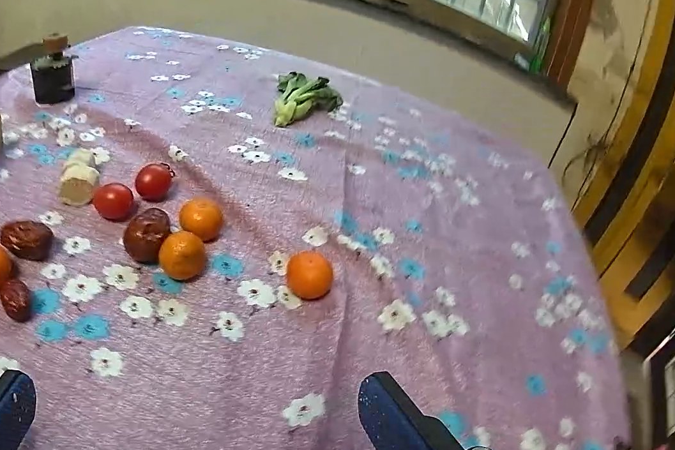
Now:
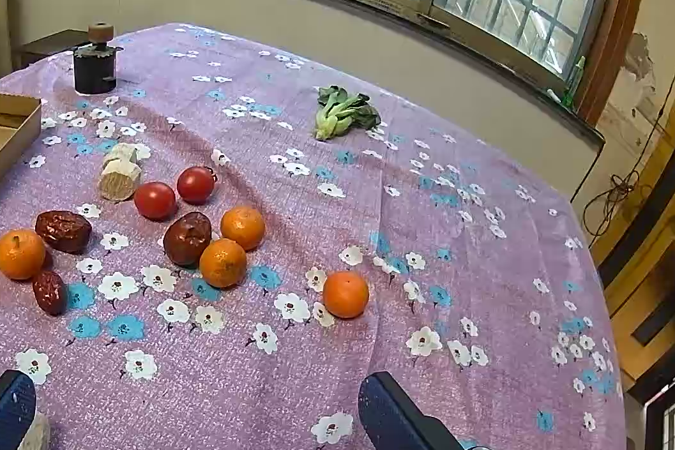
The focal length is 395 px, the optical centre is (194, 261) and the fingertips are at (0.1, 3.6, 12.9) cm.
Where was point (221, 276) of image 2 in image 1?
[181, 268]
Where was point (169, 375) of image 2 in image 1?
[135, 370]
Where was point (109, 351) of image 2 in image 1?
[76, 351]
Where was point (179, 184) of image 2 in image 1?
[137, 183]
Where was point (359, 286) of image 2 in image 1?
[323, 265]
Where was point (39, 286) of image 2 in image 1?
[6, 295]
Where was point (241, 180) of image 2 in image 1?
[198, 173]
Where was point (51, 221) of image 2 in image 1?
[13, 231]
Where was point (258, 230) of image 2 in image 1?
[215, 219]
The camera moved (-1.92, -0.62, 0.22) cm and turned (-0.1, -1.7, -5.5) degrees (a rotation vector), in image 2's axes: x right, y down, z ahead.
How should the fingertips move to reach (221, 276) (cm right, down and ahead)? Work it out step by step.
Match in image 1: (181, 268)
Lens distortion: small
With the camera's turn undone = (181, 268) rotated by (0.1, 1.7, 5.5) degrees = (192, 267)
Parallax in x = 192 - 221 = -29 px
Pixels from centre = 192 - 194 = -2 px
Depth = (focal length * move right - pixels from centre * move ahead) / parallax = (395 * (-1.92) - (-2) * 0.22) / (-29) = (-758.4 - (-0.44)) / (-29) = -757.96 / (-29) = 26.1 cm
Right of the camera = (x - centre x) * depth / focal length = (221 - 194) * 26.1 / 395 = 1.8 cm
Down from the camera = (y - centre y) * depth / focal length = (276 - 261) * 26.1 / 395 = 1.0 cm
From the fingertips = (right, down, depth) - fingertips = (1.8, 1.0, 26.1) - (0.1, 3.6, 12.9) = (1.7, -2.6, 13.2) cm
Between the fingers? no
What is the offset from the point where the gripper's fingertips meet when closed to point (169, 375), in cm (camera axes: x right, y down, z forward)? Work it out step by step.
Match in image 1: (135, 370)
Lens distortion: small
With the camera's turn undone = (135, 370) rotated by (0.1, 1.7, 5.5) degrees = (137, 363)
Parallax in x = 137 - 169 = -32 px
Pixels from centre = 137 - 194 = -57 px
Depth = (focal length * move right - pixels from centre * move ahead) / parallax = (395 * (-1.92) - (-57) * 0.22) / (-32) = (-758.4 - (-12.54)) / (-32) = -745.86 / (-32) = 23.3 cm
Right of the camera: about -1.5 cm
Down from the camera: about 7.0 cm
From the fingertips = (right, down, depth) - fingertips = (-1.5, 7.0, 23.3) - (0.1, 3.6, 12.9) = (-1.6, 3.4, 10.4) cm
Between the fingers? no
